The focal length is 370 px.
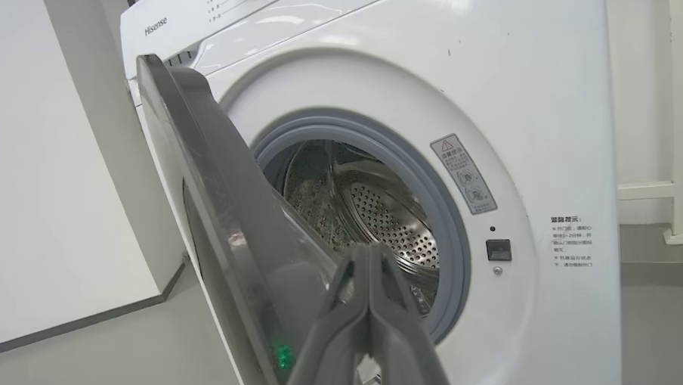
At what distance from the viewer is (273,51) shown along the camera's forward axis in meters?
0.390

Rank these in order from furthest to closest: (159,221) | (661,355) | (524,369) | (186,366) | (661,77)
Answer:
1. (159,221)
2. (186,366)
3. (661,77)
4. (661,355)
5. (524,369)

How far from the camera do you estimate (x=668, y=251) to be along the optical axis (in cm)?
82.7

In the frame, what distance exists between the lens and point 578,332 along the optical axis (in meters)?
0.294

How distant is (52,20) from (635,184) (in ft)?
5.993

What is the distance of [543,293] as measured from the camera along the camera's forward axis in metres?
0.302

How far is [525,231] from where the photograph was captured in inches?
12.24

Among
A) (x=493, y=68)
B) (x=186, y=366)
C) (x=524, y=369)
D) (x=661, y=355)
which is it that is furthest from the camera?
(x=186, y=366)

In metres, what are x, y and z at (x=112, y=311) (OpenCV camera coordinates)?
(-0.982, 0.513, 1.596)

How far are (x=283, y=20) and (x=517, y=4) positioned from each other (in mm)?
225

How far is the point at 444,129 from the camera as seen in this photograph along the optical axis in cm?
32.4

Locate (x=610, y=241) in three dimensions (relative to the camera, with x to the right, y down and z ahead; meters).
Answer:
(0.202, 0.037, 0.262)

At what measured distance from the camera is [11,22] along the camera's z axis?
119.9 cm

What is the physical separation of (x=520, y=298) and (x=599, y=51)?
0.217 meters

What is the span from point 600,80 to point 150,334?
1561mm

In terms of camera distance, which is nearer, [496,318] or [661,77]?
[496,318]

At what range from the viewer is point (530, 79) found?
26.3cm

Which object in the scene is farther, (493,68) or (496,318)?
(496,318)

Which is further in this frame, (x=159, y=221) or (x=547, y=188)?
(x=159, y=221)

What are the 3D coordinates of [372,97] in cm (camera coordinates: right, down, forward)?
(3.1, -9.0, 35.4)

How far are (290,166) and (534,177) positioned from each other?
343 mm

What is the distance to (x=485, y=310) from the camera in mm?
357

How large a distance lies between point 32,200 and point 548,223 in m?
1.788
